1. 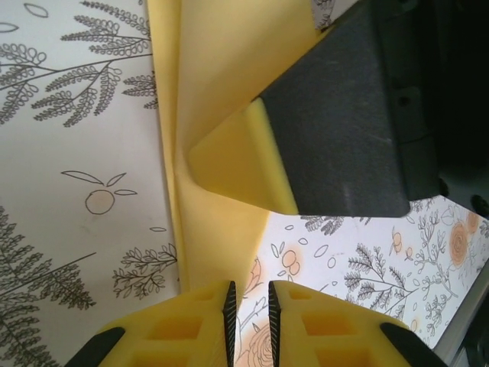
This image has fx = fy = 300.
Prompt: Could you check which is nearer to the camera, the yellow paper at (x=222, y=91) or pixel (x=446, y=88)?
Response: Pixel (x=446, y=88)

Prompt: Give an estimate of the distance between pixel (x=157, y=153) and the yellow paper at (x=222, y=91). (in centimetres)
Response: 3.2 centimeters

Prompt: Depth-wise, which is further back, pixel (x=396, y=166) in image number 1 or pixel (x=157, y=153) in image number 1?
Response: Pixel (x=157, y=153) in image number 1

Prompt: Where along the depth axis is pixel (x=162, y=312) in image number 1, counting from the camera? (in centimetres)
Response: 7.0 centimeters

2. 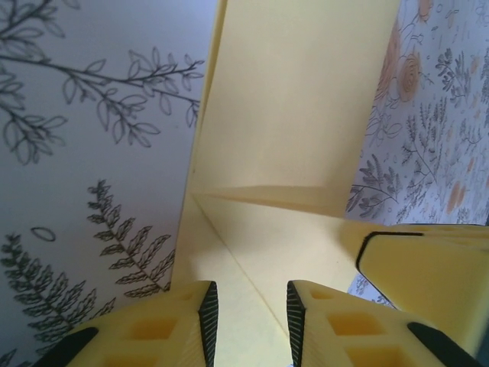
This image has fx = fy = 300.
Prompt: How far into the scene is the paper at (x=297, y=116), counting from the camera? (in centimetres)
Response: 11.2 centimeters

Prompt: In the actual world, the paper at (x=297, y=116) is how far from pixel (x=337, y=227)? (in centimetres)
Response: 7.2 centimeters

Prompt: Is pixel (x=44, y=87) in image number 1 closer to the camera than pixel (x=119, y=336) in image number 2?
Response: No

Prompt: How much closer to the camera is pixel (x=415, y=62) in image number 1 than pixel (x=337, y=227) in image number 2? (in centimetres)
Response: 8.1 centimeters

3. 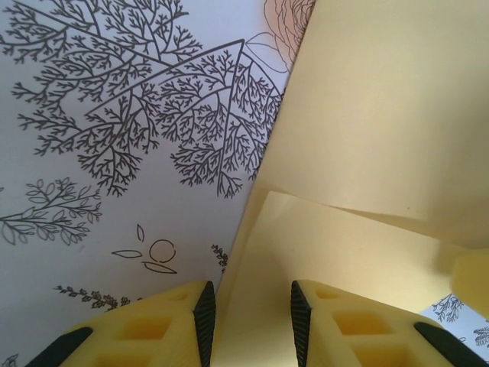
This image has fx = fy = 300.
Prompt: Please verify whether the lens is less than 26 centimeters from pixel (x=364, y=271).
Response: Yes

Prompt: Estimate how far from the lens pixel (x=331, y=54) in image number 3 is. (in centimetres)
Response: 10.2 centimeters

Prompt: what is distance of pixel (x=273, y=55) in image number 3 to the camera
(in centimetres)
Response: 9.5 centimeters

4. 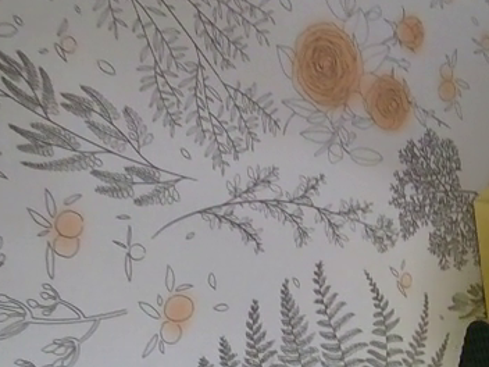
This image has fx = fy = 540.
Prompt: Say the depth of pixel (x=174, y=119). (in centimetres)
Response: 21.9 centimeters

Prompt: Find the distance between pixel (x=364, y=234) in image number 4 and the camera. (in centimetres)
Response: 27.3 centimeters

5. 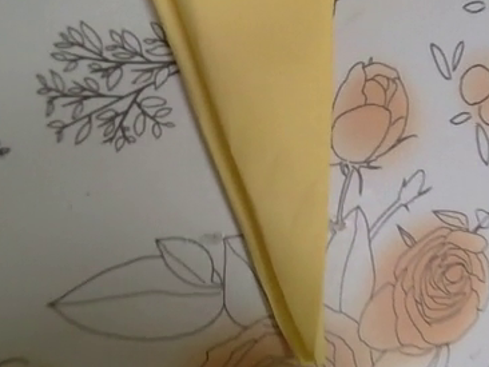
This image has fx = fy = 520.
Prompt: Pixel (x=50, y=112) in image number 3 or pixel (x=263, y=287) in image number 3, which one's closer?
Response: Pixel (x=50, y=112) in image number 3

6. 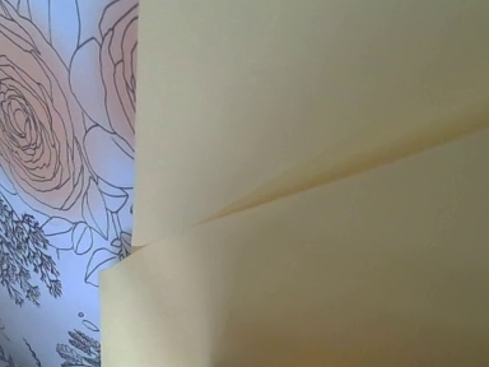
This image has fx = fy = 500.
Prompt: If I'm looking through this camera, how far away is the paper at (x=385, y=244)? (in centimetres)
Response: 5.8 centimeters

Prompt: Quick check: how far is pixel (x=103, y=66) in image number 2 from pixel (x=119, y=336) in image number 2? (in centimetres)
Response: 5.7 centimeters

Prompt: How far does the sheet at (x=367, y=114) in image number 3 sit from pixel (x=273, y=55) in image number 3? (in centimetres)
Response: 4.3 centimeters

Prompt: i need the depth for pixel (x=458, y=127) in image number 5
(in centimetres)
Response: 10.1 centimeters

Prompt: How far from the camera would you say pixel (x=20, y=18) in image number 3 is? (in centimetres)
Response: 7.0 centimeters

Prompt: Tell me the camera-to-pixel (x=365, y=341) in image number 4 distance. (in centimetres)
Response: 27.6 centimeters

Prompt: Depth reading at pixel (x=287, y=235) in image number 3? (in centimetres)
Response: 10.3 centimeters

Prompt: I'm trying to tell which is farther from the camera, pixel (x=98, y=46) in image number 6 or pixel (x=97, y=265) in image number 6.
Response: Pixel (x=97, y=265) in image number 6

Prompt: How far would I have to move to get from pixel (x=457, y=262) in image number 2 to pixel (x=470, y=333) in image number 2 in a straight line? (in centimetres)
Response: 1.9 centimeters

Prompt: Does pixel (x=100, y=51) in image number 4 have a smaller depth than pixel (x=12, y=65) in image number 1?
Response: No

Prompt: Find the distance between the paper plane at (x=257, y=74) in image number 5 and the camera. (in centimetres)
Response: 8.5 centimeters

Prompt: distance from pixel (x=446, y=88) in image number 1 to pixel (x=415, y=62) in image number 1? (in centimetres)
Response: 1.0 centimeters

